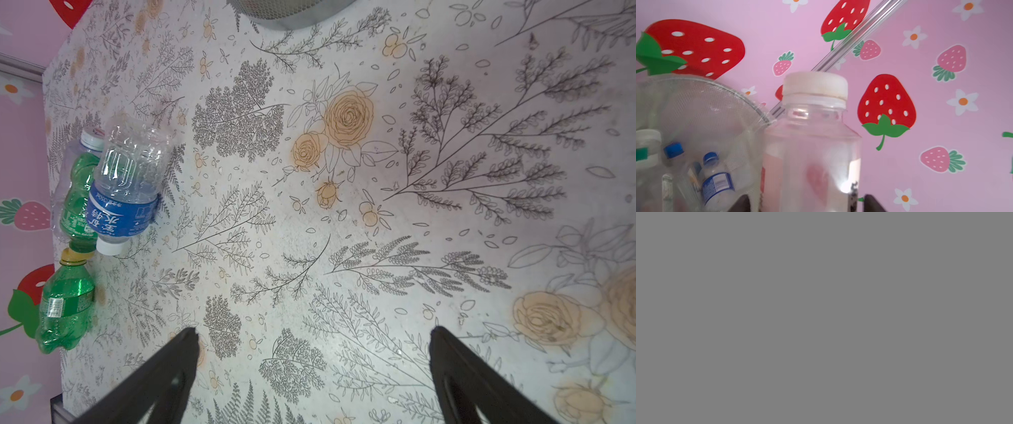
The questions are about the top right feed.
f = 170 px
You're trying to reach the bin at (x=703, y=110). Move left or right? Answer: left
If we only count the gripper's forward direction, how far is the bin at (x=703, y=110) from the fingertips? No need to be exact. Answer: about 24 centimeters
